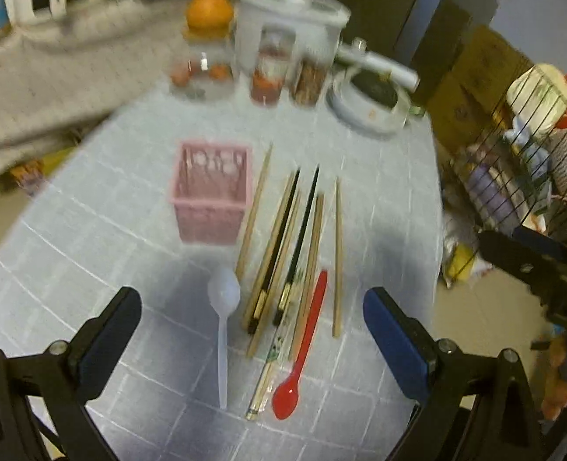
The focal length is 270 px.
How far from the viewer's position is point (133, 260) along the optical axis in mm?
279

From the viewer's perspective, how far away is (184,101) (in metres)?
0.42

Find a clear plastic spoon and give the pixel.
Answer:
(222, 324)

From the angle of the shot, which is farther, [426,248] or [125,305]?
[426,248]

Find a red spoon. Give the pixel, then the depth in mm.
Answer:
(300, 355), 277 mm

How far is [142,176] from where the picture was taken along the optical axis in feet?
1.08

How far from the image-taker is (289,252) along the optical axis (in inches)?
13.35

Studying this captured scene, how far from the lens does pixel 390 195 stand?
1.425 feet

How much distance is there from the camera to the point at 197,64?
14.74 inches

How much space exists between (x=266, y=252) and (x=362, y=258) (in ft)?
0.44

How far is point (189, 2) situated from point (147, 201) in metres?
0.51

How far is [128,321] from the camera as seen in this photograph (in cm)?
9.2

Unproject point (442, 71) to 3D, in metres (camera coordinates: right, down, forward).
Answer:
(0.701, -0.646, 0.845)

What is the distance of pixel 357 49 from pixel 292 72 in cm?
16.6

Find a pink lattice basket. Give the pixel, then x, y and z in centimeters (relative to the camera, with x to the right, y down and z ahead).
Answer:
(213,193), at (-8.4, -4.4, 31.2)

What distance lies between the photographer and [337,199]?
397 mm

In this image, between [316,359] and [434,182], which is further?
[434,182]

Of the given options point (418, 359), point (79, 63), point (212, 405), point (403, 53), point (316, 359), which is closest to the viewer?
point (418, 359)

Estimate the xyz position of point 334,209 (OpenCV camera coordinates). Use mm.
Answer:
(75, -30, 389)

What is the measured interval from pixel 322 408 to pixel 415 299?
0.20 metres
